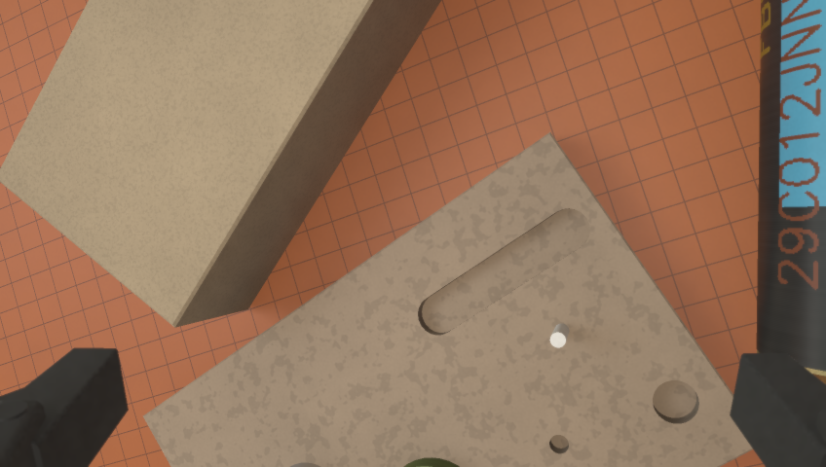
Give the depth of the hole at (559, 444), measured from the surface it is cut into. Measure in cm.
0.5 cm
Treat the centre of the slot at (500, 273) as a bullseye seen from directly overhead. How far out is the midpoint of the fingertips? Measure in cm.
1.4 cm
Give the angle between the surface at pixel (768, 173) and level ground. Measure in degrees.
80 degrees
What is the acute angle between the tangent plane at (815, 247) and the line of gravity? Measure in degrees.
45 degrees
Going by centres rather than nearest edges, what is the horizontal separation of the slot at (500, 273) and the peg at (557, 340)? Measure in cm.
2.3 cm
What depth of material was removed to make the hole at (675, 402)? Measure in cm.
0.6 cm
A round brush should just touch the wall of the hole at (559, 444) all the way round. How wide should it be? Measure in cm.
0.5 cm
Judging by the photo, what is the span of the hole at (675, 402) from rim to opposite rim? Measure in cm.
1.2 cm
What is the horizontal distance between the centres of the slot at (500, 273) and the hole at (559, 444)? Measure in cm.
5.1 cm
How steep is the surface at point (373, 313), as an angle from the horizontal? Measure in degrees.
0 degrees
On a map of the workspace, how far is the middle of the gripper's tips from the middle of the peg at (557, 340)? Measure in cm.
1.9 cm
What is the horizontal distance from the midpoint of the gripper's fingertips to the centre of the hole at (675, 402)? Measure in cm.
5.3 cm
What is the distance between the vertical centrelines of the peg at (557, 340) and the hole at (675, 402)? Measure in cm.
3.5 cm
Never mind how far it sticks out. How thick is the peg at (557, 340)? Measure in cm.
0.4 cm
